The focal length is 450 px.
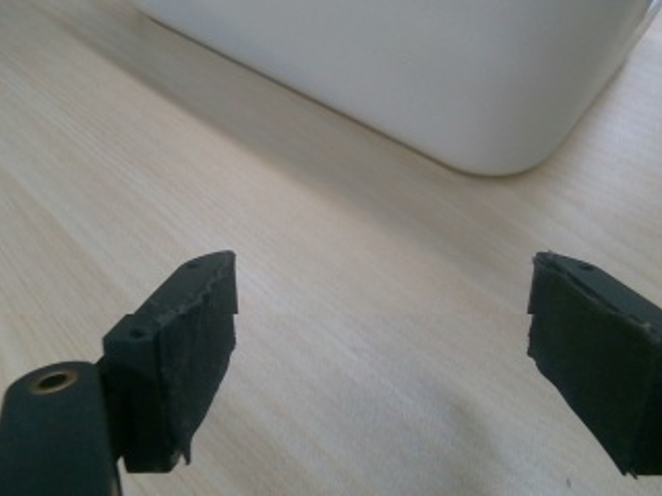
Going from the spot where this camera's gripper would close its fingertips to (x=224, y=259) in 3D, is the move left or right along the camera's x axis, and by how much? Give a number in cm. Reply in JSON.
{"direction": "left", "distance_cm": 3.3}

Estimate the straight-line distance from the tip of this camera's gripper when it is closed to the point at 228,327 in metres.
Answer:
0.04

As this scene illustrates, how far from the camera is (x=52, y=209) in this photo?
18.0 centimetres

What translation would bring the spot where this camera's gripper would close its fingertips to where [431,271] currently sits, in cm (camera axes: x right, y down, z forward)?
(2.5, 0.2, 4.8)

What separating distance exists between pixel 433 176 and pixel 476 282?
0.05 meters

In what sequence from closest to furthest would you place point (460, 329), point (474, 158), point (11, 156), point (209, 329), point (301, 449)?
1. point (209, 329)
2. point (301, 449)
3. point (460, 329)
4. point (474, 158)
5. point (11, 156)

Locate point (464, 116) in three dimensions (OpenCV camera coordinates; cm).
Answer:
(4.8, -4.8, 16.1)

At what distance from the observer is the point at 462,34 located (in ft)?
0.45

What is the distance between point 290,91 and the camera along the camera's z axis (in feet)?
0.73

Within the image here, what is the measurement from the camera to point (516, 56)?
0.14 metres

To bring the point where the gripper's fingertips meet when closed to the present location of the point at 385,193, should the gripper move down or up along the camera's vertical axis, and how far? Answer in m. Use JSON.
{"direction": "up", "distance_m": 0.029}

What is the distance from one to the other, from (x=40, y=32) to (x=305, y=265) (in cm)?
22.5

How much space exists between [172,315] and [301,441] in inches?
2.89

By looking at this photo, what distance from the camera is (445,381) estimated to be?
0.14m

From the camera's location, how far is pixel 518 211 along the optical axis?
0.575 ft

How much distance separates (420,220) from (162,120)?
0.13 m

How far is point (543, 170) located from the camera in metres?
0.19

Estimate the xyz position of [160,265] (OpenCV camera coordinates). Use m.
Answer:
(-0.061, 0.006, 0.163)

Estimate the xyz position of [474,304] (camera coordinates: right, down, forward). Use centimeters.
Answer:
(4.9, 1.9, 15.2)

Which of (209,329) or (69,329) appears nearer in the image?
(209,329)

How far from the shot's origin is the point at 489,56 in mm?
139

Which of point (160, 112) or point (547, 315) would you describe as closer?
point (547, 315)

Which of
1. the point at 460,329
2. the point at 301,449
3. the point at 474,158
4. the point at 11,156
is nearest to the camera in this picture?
the point at 301,449

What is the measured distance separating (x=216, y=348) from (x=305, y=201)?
0.337 feet

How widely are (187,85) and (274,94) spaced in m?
0.04

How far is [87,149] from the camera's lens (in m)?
0.20
